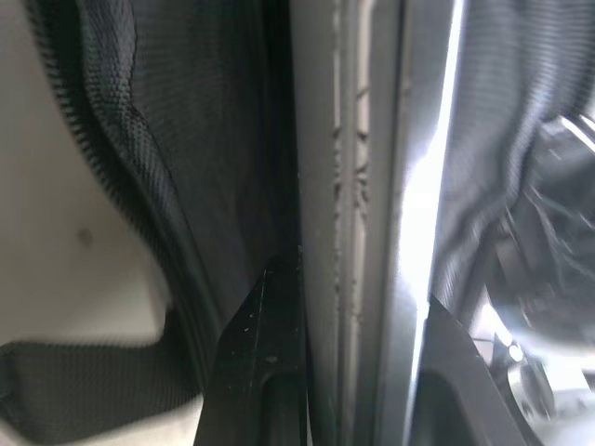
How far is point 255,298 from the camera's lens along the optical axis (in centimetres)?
6.8

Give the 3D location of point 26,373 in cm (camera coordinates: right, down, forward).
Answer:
(-6.6, 3.7, 8.7)

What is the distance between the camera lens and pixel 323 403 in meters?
0.06

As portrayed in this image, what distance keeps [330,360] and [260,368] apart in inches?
0.46

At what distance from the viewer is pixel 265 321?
0.06m

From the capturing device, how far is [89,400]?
93mm

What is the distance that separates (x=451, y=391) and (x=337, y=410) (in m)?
0.02

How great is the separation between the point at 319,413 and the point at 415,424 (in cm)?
1.6

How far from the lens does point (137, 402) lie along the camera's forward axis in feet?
0.32

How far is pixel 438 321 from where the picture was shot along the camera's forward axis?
67 mm

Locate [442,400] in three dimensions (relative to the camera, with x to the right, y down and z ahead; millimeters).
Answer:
(23, 28, 57)

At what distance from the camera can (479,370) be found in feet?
0.19

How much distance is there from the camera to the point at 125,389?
95mm

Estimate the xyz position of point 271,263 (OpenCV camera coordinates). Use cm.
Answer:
(-0.5, 0.8, 7.4)

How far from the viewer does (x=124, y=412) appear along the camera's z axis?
97mm
